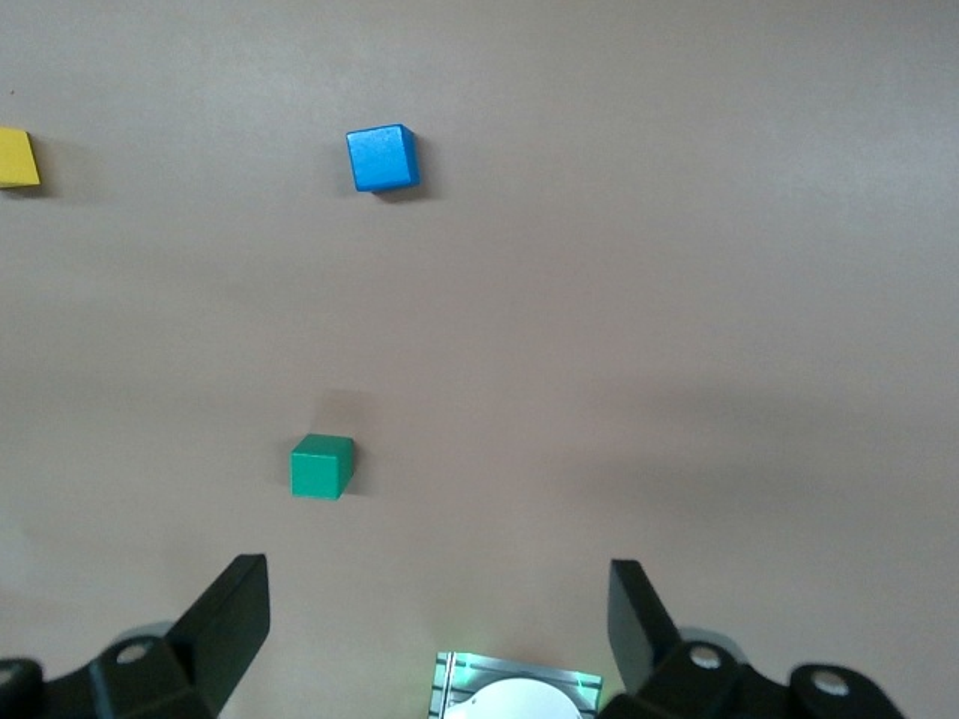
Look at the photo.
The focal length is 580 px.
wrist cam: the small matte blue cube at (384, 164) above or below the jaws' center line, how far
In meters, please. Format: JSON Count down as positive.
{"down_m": -0.190}
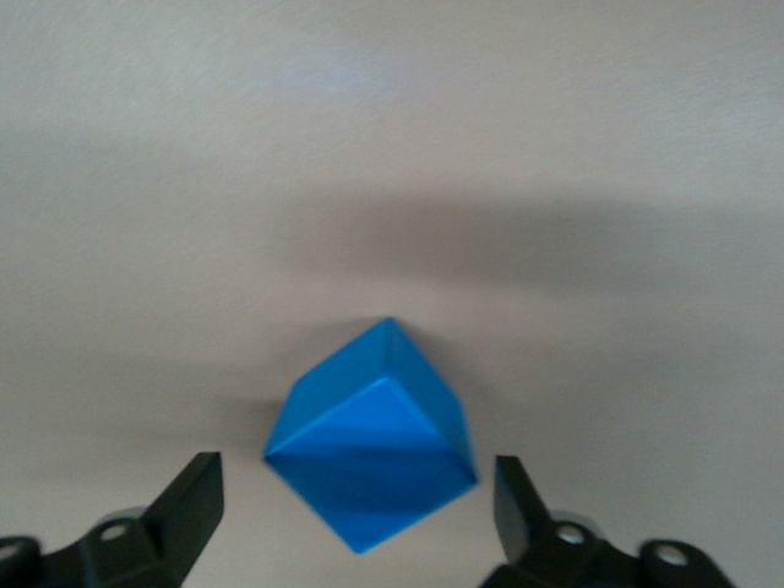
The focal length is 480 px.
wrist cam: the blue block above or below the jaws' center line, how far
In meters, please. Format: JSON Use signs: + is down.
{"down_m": -0.019}
